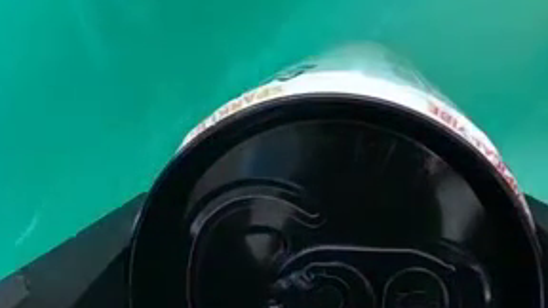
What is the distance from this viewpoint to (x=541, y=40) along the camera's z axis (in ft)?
0.754

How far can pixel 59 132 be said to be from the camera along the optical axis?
273 millimetres

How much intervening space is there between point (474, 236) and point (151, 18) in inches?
8.10

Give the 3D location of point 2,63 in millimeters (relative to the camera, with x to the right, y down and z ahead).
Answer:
(-120, -40, 275)

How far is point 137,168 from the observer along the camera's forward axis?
0.877 feet

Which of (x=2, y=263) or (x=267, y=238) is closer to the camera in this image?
(x=267, y=238)

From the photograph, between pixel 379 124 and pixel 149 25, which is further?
pixel 149 25

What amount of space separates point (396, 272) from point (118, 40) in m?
0.209

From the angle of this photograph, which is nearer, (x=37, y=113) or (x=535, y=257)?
(x=535, y=257)

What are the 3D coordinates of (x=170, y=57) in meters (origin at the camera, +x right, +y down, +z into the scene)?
(-0.043, -0.040, 0.258)

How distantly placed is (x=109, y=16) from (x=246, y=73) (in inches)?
2.53

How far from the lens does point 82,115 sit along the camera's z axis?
269 millimetres

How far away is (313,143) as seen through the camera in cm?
8.0

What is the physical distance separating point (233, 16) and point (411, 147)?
18.5cm

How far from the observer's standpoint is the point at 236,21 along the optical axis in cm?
25.1

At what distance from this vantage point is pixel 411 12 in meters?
0.238

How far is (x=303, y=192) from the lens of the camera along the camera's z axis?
8.0cm

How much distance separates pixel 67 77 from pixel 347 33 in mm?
122

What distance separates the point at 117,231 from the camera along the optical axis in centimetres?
8.9

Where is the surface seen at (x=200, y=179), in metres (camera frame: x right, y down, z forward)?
(-0.010, 0.003, 0.082)
